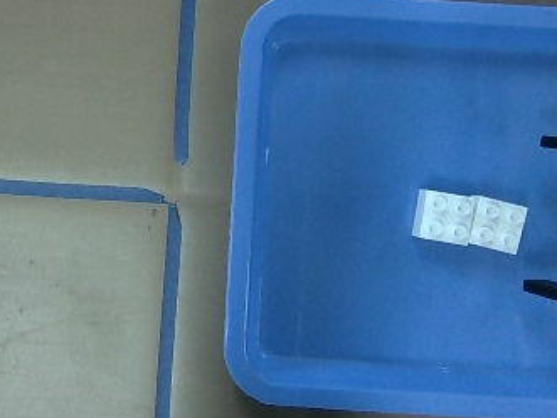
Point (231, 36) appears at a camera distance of 52.8 cm.
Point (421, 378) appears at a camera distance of 54.3 cm.
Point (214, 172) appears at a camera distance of 53.2 cm.
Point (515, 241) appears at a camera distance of 53.4 cm.
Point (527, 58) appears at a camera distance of 54.8 cm.
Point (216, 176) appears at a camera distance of 53.2 cm.
